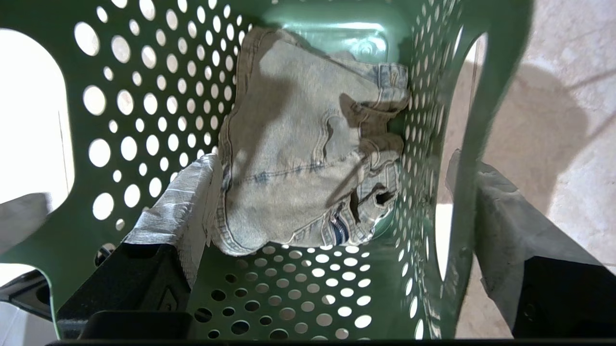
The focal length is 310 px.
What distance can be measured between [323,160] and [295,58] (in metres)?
0.127

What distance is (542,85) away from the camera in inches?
15.57

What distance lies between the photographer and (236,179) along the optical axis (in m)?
0.337

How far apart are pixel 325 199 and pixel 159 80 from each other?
0.212 metres

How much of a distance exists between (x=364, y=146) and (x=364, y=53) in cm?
12.4

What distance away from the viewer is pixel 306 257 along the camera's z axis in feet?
1.193

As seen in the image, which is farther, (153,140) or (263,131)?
(263,131)

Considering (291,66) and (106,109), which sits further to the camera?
(291,66)

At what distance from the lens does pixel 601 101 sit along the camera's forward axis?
384mm

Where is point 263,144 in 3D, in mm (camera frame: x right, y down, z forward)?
(-52, -32, 348)

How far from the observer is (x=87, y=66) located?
6.87 inches

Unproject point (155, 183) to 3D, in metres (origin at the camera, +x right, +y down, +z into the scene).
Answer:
(-0.112, 0.007, 0.223)

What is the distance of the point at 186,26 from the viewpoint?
25.9 centimetres

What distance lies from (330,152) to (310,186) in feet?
0.157

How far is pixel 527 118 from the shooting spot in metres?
0.404

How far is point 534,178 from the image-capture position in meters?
0.410

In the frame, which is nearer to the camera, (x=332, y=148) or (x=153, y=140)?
(x=153, y=140)

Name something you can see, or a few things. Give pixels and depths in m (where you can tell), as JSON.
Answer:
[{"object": "oval handle cut-out", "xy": [457, 144]}, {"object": "clothes", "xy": [303, 159], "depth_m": 0.360}]
